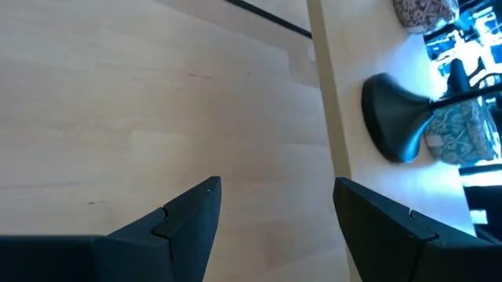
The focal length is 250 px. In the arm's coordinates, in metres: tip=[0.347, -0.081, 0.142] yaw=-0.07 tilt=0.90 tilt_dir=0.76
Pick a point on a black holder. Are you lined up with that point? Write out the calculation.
Black holder: at (398, 110)
Spot straight below the gripper: (155, 200)
Offset right in the picture ≈ 0.095 m
Offset up in the picture ≈ 0.055 m
Picture right, in the arm's axes = (cos(yaw), sin(yaw)) = (cos(-0.07), sin(-0.07)) = (0.998, -0.070)
Picture up, in the arm's axes = (-sin(yaw), cos(yaw)) = (0.070, 0.998)
Move = offset right × picture right + offset up × picture up = 0.095 × (0.998, -0.070) + 0.055 × (0.070, 0.998) = (0.099, 0.048) m
New position = tip + move = (0.347, -0.081) + (0.099, 0.048) = (0.446, -0.033) m
Distance to move = √(0.099² + 0.048²) = 0.110 m
Lined up (within 0.02 m)? 0.110 ≥ 0.02, so no
